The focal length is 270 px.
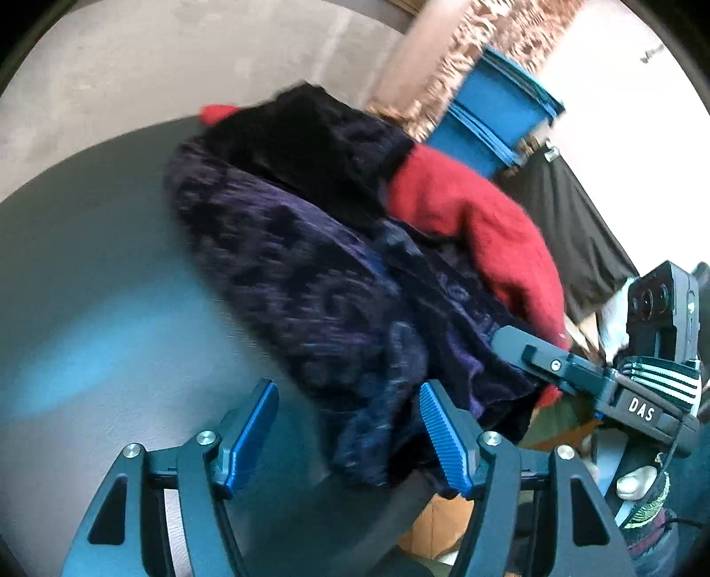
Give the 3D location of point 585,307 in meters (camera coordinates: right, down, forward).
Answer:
(0.551, -0.006, 0.468)

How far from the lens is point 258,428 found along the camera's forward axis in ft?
0.281

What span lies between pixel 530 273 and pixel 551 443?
925 mm

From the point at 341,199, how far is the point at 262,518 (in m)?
0.259

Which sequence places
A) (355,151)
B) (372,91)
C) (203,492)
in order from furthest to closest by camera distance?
(372,91)
(355,151)
(203,492)

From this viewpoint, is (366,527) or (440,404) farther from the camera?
(366,527)

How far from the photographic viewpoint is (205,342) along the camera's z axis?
167 millimetres

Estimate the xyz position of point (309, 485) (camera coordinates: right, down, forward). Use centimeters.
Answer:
(-2.6, 11.1, 14.6)

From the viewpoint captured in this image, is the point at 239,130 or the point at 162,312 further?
the point at 239,130

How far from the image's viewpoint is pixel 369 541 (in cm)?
13.5

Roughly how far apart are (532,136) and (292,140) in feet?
2.192

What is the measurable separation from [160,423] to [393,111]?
2.322 feet

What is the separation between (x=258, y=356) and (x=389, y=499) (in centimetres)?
13.6

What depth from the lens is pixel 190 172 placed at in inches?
7.81

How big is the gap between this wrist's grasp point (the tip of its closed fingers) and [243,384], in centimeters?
7.8

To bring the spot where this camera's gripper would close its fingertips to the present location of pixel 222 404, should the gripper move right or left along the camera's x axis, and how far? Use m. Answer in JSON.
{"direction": "left", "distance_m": 0.080}

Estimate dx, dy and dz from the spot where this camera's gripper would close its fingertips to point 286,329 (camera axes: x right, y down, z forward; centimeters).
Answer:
(-3.8, -2.3, 2.8)

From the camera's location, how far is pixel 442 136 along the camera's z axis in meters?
0.595

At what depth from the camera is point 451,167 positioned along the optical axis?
242 mm

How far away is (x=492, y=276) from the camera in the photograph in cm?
22.2

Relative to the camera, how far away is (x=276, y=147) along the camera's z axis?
0.782 ft

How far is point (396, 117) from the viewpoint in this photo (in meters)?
0.532

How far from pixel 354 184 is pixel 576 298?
579 mm

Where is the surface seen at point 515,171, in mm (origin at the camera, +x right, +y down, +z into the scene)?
(433, -362, 558)

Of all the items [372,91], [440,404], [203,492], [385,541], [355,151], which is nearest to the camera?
[203,492]

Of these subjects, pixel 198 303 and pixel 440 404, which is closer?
pixel 440 404

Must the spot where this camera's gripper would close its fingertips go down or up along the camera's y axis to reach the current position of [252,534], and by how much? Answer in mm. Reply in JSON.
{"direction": "down", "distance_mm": 101}
